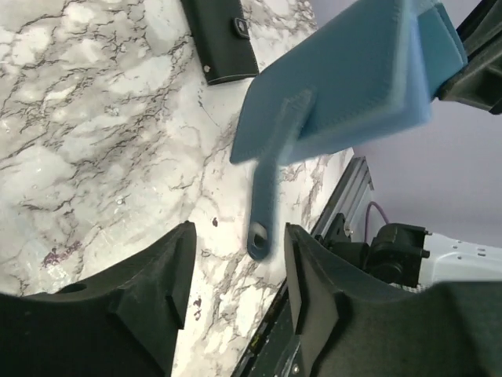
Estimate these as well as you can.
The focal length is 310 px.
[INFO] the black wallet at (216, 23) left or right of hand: left
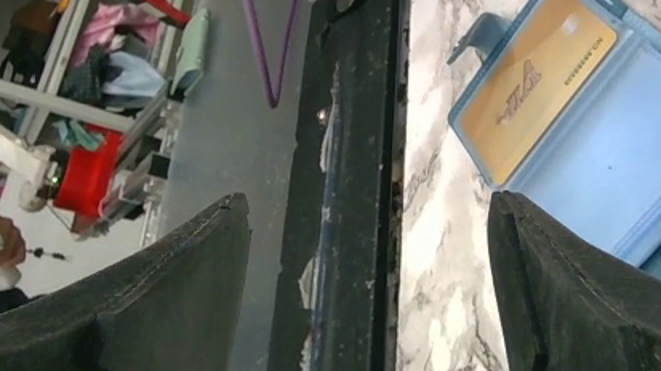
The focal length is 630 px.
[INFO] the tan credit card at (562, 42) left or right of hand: right
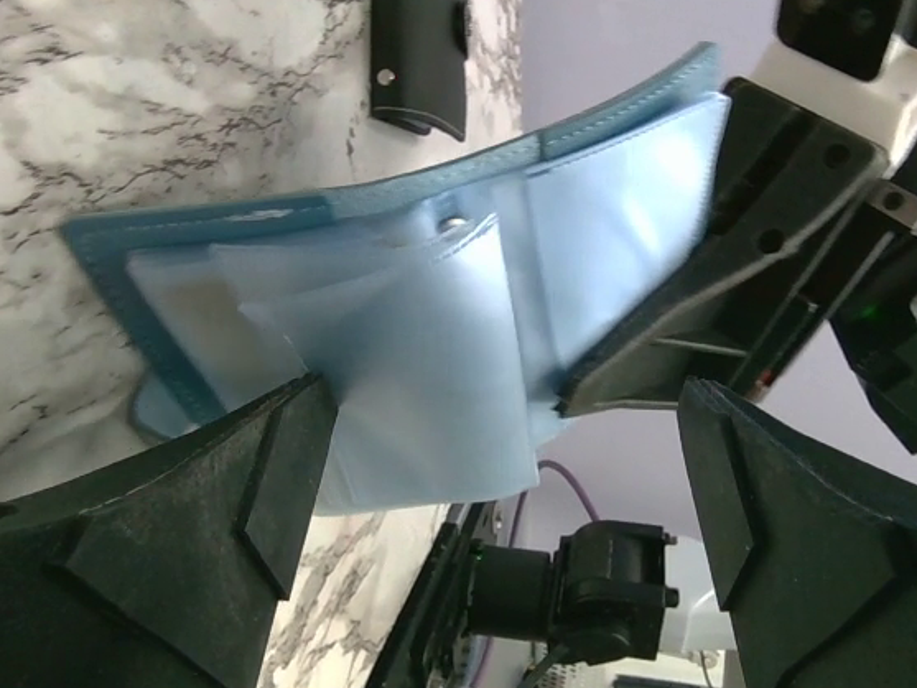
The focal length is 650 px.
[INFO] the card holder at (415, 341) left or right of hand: left
